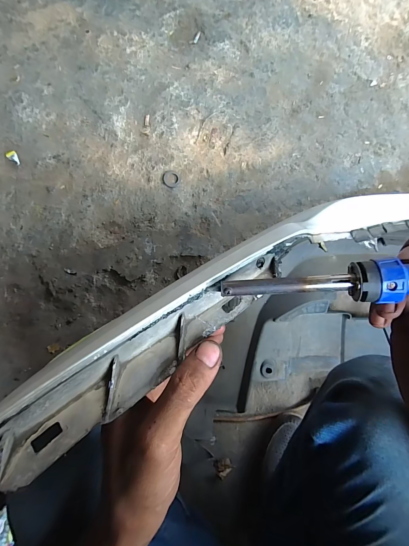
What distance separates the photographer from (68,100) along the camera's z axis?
0.721 meters

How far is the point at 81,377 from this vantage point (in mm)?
159

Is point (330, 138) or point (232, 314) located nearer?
point (232, 314)

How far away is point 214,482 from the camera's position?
0.558m

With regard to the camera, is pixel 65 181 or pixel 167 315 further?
pixel 65 181

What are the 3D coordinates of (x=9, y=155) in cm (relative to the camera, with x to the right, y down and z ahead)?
(-51.5, -30.9, 70.4)

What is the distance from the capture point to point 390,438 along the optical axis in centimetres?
23.5

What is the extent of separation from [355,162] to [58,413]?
0.788m

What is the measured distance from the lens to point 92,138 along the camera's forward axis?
705 mm

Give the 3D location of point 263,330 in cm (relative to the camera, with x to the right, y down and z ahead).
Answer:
(13.3, 12.9, 60.1)

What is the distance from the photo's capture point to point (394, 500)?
9.32 inches

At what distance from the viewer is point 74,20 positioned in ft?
2.464

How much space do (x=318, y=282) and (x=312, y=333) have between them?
0.493 meters

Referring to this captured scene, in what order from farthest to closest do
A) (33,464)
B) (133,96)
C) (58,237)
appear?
(133,96)
(58,237)
(33,464)

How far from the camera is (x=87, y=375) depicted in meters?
0.161

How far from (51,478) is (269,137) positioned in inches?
30.28

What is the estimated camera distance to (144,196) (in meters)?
0.680

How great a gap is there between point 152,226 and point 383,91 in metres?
0.721

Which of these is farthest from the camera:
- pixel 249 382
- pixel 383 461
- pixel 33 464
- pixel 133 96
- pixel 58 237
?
pixel 133 96

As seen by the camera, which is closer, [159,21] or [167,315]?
[167,315]

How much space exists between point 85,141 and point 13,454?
2.455 feet

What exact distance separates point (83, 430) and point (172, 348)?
68 mm

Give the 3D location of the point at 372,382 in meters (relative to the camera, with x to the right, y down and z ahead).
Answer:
(0.164, 0.106, 0.260)
